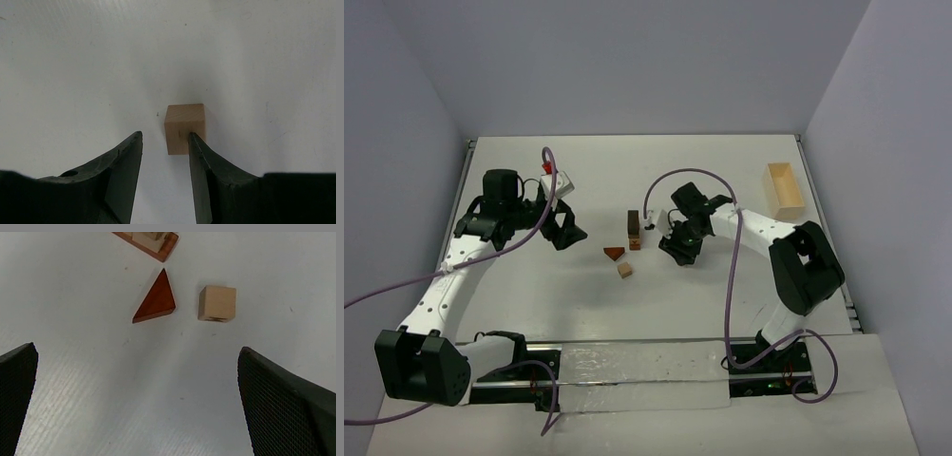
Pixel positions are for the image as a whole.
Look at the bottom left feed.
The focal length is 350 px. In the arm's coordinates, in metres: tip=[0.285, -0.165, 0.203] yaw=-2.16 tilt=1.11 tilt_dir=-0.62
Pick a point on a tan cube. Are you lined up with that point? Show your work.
Tan cube: at (217, 303)
Where the gripper would land, going straight down: (132, 373)
Error right in the picture ≈ 0.078 m
Error up in the picture ≈ 0.064 m
Picture right, in the arm's axes = (cos(yaw), sin(yaw)) = (cos(-2.16), sin(-2.16)) = (-0.556, -0.831)
Picture up, in the arm's axes = (-sin(yaw), cos(yaw)) = (0.831, -0.556)
Move = error right * picture right + error up * picture up = 0.078 * (-0.556, -0.831) + 0.064 * (0.831, -0.556) = (0.010, -0.100) m
New position = tip + move = (0.285, -0.165) + (0.010, -0.100) = (0.295, -0.265) m
Length of the move = sqrt(0.010^2 + (-0.100)^2) = 0.100 m
Lined up (within 0.02 m)? 0.100 >= 0.02, so no
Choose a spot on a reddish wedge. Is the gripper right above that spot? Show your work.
Reddish wedge: at (155, 299)
Where the gripper would land, going straight down: (132, 373)
Error right in the picture ≈ 0.019 m
Error up in the picture ≈ 0.067 m
Picture right, in the arm's axes = (cos(yaw), sin(yaw)) = (cos(-2.16), sin(-2.16)) = (-0.556, -0.831)
Picture up, in the arm's axes = (-sin(yaw), cos(yaw)) = (0.831, -0.556)
Move = error right * picture right + error up * picture up = 0.019 * (-0.556, -0.831) + 0.067 * (0.831, -0.556) = (0.045, -0.053) m
New position = tip + move = (0.285, -0.165) + (0.045, -0.053) = (0.330, -0.218) m
Length of the move = sqrt(0.045^2 + (-0.053)^2) = 0.070 m
Lined up (within 0.02 m)? 0.070 >= 0.02, so no
